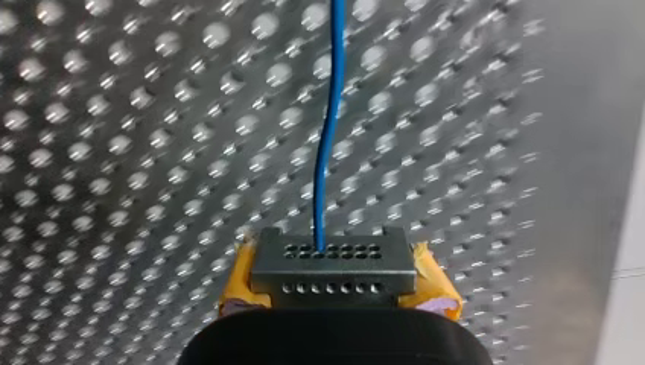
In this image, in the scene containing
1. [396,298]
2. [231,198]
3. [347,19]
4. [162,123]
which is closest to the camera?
[396,298]

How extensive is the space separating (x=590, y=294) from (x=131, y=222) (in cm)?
25.5

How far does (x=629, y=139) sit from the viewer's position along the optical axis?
0.21m

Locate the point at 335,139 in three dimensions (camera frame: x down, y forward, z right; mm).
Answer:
(-26, 207, 5)

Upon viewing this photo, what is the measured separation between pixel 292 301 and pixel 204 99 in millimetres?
111

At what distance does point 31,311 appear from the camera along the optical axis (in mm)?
275

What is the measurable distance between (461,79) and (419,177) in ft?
0.16

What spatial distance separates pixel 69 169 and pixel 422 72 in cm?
17.0

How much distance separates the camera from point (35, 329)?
28.3 centimetres

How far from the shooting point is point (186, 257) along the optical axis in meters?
0.25

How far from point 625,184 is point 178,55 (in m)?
0.21

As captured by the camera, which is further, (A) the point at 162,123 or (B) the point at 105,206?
(B) the point at 105,206

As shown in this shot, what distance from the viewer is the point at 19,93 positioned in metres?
0.20

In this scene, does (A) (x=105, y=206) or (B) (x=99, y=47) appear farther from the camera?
(A) (x=105, y=206)

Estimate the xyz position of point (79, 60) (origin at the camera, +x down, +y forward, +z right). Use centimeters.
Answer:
(-5.5, 18.8, -10.0)

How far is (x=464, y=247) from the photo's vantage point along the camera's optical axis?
9.54 inches

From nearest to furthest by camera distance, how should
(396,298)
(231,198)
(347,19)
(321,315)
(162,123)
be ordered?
(321,315), (396,298), (347,19), (162,123), (231,198)

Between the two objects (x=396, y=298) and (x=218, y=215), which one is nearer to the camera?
(x=396, y=298)

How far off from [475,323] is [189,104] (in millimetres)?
204

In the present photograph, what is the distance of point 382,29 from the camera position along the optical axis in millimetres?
180

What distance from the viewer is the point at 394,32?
0.18 metres

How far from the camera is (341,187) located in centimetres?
22.2

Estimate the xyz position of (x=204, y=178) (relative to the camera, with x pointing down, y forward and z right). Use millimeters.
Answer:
(-8, 220, -58)
